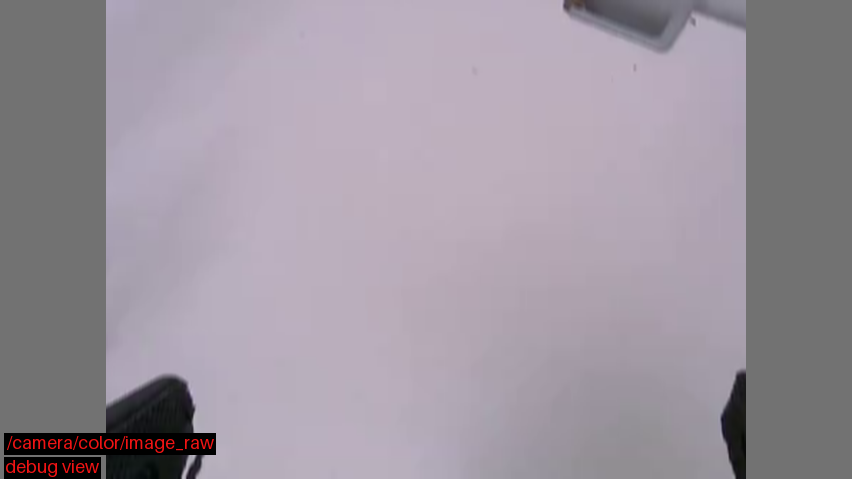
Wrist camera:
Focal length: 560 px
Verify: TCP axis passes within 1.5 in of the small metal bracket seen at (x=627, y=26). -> No.
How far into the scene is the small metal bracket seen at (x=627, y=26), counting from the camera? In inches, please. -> 12.4 in.
